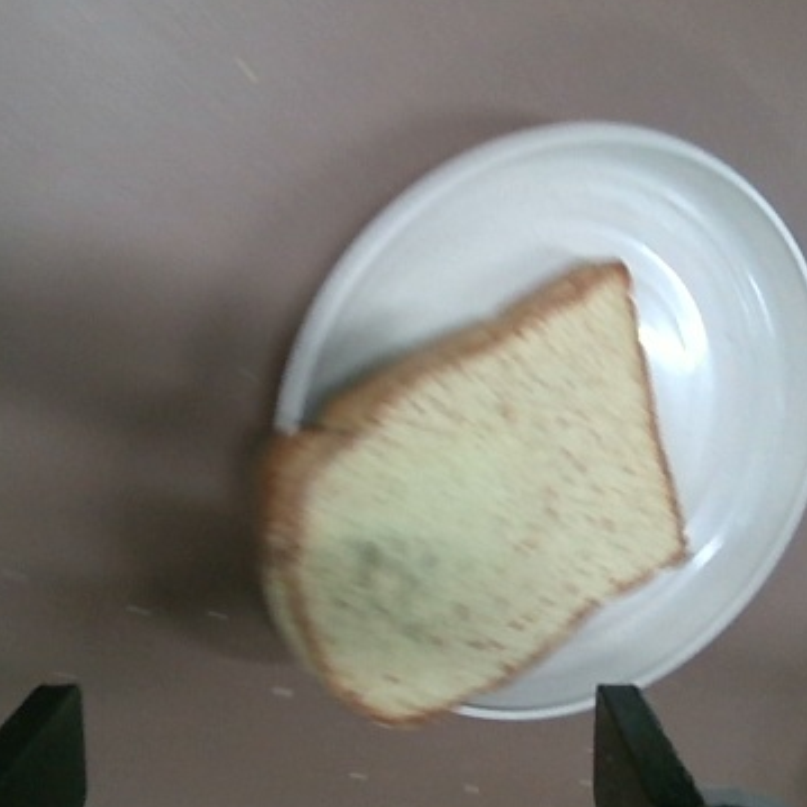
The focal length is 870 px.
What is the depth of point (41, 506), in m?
0.259
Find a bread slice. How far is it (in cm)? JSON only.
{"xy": [475, 497], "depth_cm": 26.2}
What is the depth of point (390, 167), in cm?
26.9
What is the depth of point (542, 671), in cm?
32.0
